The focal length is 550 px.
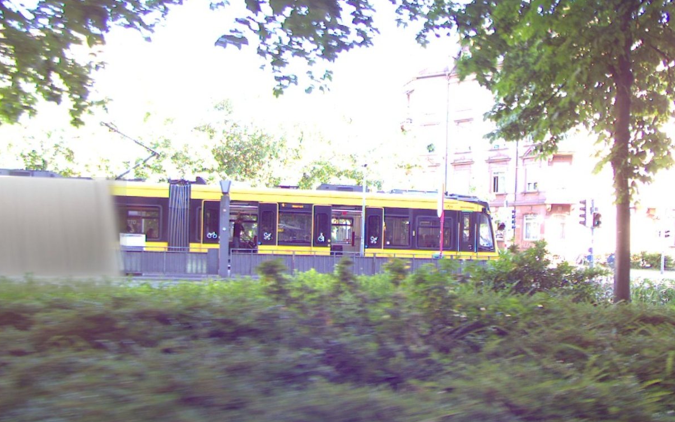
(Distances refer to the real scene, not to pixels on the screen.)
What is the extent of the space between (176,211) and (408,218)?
895 centimetres

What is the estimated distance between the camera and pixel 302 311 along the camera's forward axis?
4.60 metres

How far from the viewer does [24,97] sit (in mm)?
8611

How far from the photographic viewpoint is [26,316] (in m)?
4.49

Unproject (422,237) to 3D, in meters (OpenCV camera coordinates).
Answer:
(3.48, 1.05, 22.70)

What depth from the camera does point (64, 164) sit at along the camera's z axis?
36.6 m

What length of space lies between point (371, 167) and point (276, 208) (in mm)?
17353

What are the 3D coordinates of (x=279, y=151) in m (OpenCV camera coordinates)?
(-3.52, -3.47, 33.96)

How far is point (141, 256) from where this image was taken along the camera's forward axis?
18185 millimetres

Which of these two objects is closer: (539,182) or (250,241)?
(250,241)

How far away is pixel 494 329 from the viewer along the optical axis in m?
5.29

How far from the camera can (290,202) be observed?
2127 centimetres

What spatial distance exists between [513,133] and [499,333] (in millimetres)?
7140

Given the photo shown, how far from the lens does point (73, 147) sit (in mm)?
33911

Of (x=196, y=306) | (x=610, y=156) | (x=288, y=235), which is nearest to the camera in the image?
(x=196, y=306)

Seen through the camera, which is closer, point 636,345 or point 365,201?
point 636,345

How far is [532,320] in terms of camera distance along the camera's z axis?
5.11 meters

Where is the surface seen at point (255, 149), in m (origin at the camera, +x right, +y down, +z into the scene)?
(-5.49, -3.87, 37.22)

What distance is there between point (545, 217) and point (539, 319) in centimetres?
3998

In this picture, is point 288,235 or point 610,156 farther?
point 288,235

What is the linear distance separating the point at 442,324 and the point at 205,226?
16.7m

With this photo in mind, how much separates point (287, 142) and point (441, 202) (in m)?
13.8

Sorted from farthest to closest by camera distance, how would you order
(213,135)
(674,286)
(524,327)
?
(213,135) > (674,286) > (524,327)
